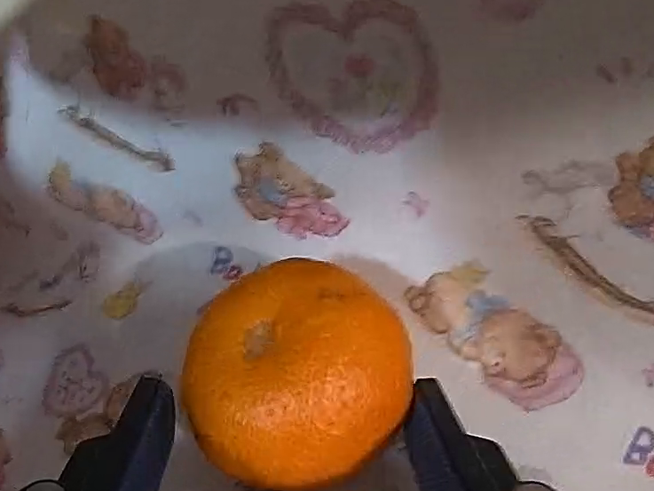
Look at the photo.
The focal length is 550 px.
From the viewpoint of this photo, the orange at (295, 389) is 0.096 metres away.
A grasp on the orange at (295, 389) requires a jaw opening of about 0.046 metres.
